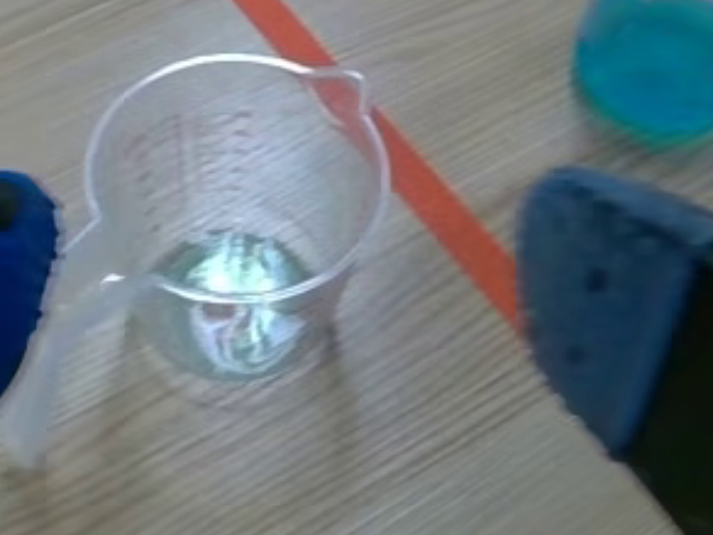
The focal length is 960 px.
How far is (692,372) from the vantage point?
0.110m

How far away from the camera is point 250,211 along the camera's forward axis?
374 mm

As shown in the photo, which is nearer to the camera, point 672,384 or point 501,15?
point 672,384

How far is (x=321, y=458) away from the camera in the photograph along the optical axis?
13.44 inches

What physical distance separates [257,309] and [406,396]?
99 millimetres

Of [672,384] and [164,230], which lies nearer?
[672,384]

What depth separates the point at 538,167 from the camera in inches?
16.42

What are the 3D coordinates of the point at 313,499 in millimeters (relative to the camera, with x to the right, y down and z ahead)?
(-15, 78, 334)

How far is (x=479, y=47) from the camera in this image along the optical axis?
451 millimetres

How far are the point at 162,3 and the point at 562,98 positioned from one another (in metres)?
0.190

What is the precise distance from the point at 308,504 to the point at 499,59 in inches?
8.84

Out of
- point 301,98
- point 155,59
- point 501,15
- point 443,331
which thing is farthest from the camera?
point 501,15

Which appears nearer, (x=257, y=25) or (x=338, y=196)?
(x=338, y=196)

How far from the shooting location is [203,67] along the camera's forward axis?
31.1 cm

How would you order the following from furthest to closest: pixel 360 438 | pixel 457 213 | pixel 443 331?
pixel 457 213
pixel 443 331
pixel 360 438

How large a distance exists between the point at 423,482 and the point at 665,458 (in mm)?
232

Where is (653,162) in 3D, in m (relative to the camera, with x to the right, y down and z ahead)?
(0.124, -0.045, 0.426)

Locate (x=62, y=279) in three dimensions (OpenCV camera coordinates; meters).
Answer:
(-0.085, 0.004, 0.271)

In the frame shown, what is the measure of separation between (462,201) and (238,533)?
16.2cm

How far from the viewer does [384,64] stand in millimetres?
438

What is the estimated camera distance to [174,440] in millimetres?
337

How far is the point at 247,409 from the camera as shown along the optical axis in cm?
34.7

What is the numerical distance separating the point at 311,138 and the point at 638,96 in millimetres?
162
